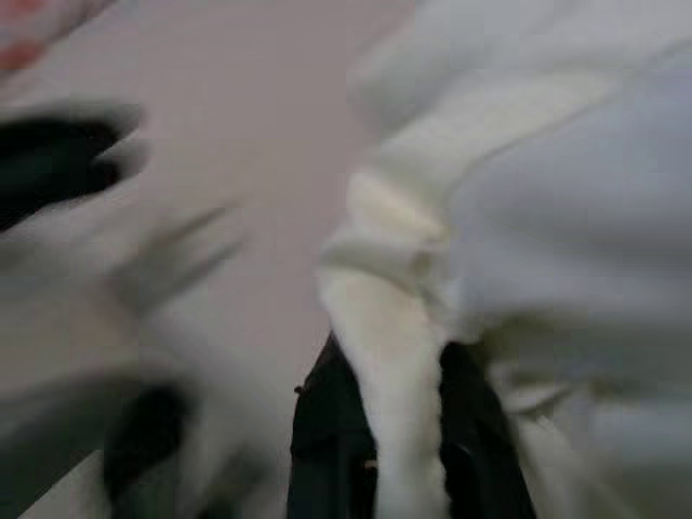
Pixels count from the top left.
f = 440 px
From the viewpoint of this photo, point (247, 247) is 26.2 cm away.
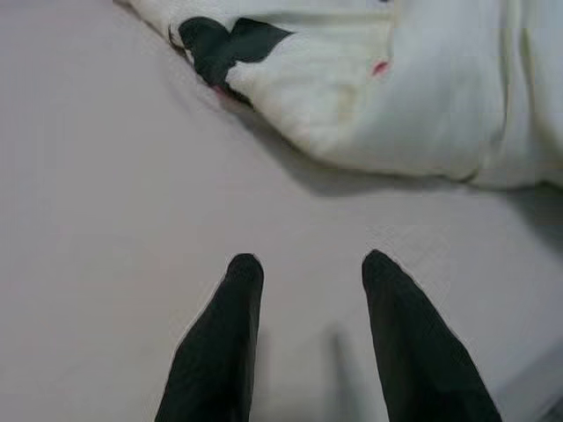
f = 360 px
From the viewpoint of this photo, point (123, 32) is 46.3 cm away.
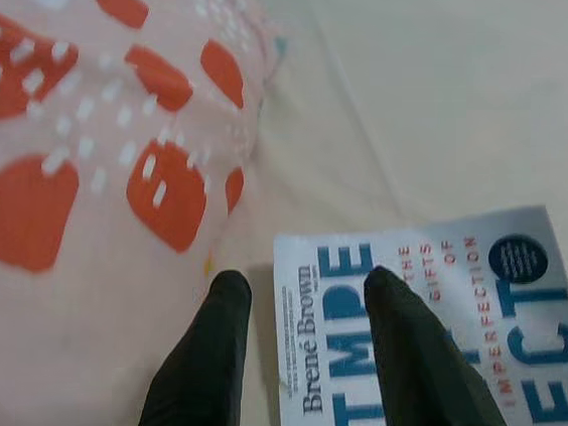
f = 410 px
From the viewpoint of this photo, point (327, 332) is 27.2 cm away.
